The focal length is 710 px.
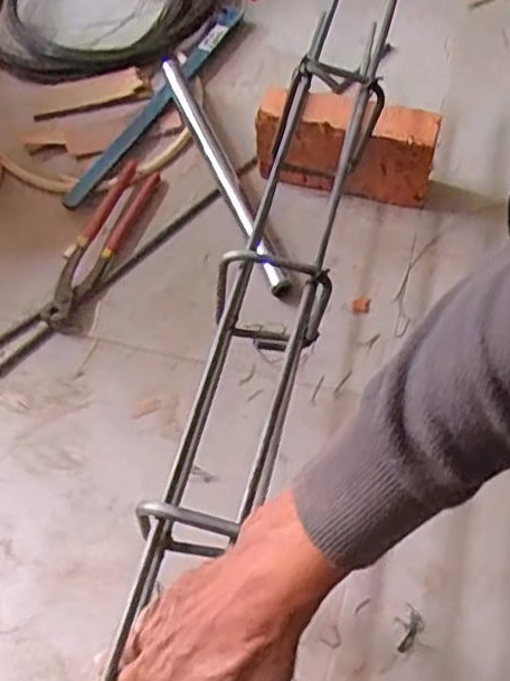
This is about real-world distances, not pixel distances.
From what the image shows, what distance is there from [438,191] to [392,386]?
526 mm

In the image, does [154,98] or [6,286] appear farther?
[154,98]

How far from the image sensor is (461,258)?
737 mm

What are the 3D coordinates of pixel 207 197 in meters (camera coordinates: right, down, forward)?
(-0.053, -0.159, 0.786)

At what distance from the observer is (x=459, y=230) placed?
0.752 m

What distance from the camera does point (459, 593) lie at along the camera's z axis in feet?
1.934

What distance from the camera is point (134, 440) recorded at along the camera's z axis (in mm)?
677

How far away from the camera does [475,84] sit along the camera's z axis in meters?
0.835

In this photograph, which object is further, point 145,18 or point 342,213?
point 145,18

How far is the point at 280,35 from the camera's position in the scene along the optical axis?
3.078 ft

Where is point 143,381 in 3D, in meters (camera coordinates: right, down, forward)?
(-0.110, 0.041, 0.703)

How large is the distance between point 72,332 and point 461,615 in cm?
44.5

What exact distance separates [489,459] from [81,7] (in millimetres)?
957

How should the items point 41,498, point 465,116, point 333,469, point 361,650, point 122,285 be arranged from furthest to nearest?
1. point 465,116
2. point 122,285
3. point 41,498
4. point 361,650
5. point 333,469

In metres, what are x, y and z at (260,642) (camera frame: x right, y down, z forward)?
(0.002, 0.137, 0.327)

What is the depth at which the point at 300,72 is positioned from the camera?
0.610 m

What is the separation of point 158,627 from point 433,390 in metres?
0.202

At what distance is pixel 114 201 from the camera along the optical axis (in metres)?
0.801

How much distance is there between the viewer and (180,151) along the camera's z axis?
0.825m

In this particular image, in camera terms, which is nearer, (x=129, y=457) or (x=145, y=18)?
(x=129, y=457)

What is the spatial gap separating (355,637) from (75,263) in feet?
1.499

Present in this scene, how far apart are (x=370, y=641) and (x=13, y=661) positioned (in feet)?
0.946

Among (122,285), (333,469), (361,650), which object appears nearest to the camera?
(333,469)
